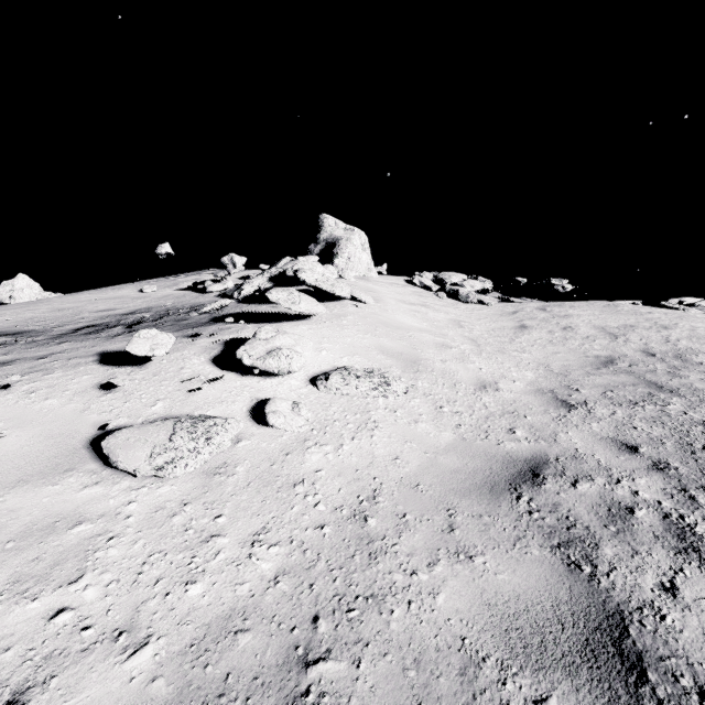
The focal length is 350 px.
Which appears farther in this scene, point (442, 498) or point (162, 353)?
point (162, 353)

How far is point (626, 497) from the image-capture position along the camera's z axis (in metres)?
2.91

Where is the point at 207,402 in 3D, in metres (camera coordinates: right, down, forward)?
(-1.66, 0.57, 4.04)

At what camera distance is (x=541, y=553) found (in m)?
2.32

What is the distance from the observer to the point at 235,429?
343 centimetres

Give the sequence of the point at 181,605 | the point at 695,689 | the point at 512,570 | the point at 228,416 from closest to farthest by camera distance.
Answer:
1. the point at 695,689
2. the point at 181,605
3. the point at 512,570
4. the point at 228,416

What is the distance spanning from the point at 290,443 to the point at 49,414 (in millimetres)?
2546

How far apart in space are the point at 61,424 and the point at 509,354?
739 centimetres

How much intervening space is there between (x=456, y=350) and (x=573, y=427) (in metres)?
2.69

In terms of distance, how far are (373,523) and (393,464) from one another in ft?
2.64

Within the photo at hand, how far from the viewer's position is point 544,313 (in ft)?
38.0

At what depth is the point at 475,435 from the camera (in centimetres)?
412

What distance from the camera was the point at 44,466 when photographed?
3.04m

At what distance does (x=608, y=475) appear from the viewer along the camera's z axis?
3240 mm

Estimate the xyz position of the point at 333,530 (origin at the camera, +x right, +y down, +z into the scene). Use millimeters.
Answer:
(-142, 1312, 2600)

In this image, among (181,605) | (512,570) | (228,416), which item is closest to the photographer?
(181,605)

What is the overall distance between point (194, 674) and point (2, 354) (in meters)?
6.46

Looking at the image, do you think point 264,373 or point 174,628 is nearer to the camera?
point 174,628

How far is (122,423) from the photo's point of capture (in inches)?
142

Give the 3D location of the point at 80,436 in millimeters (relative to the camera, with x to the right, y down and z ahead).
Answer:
(-2618, 812, 3398)

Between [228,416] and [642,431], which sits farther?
[642,431]

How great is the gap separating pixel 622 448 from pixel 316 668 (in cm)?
371

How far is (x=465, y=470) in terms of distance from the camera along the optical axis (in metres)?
3.36
